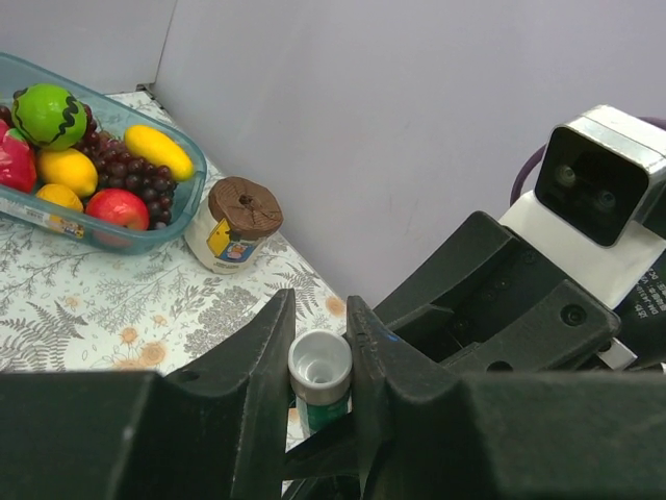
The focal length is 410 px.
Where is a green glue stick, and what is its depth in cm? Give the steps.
Pixel: (319, 367)
Edge pixels: (315, 329), (328, 422)
Size in the image = sqrt((328 - 315)^2 + (422 - 329)^2) = 94 px
Actual size ≈ 3.0 cm
Distance = focal length * actual size / size in the image = 410 * 3.0 / 94 = 13.1 cm
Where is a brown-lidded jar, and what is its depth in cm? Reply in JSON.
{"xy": [237, 221], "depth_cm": 57.7}
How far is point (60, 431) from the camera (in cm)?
3.1
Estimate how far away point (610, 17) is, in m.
0.446
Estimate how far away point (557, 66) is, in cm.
48.7
